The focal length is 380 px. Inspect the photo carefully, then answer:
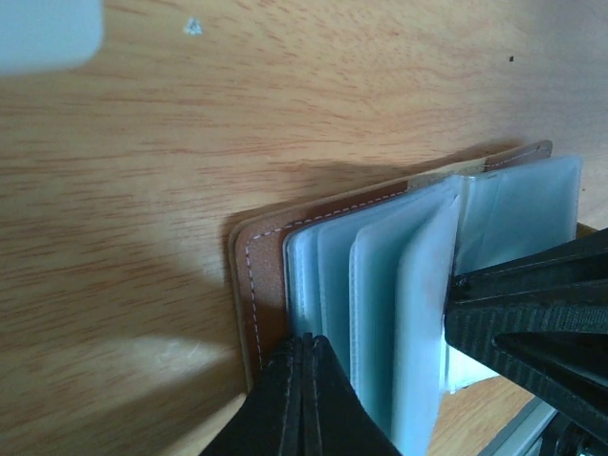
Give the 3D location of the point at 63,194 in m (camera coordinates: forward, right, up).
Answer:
(0.060, -0.039, 0.005)

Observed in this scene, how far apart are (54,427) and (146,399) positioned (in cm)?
1.6

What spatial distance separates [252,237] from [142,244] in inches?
0.90

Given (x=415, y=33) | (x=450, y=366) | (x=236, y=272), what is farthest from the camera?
(x=450, y=366)

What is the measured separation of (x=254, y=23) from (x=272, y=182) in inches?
1.29

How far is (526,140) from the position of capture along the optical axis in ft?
0.55

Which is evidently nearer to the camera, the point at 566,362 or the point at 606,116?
the point at 566,362

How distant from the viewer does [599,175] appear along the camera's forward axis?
25.2 cm

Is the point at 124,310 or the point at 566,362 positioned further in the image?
the point at 566,362

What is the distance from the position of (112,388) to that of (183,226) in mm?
35

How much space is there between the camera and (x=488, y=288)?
0.13 m

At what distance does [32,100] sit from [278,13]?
0.160 ft

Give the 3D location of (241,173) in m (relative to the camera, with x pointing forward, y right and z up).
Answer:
(0.080, -0.013, 0.012)

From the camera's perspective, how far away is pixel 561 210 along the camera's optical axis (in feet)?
0.49

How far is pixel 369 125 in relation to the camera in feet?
0.33

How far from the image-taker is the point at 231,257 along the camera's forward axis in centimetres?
8.2

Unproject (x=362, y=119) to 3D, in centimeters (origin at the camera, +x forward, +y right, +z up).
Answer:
(9.9, 1.6, 2.9)

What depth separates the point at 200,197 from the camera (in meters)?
0.07

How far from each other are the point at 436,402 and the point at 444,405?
0.04m

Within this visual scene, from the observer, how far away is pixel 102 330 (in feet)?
0.23

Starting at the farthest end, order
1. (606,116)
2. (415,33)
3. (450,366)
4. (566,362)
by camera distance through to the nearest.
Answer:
(606,116) → (450,366) → (566,362) → (415,33)

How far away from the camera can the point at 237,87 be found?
75 mm

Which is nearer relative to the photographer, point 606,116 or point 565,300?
point 565,300
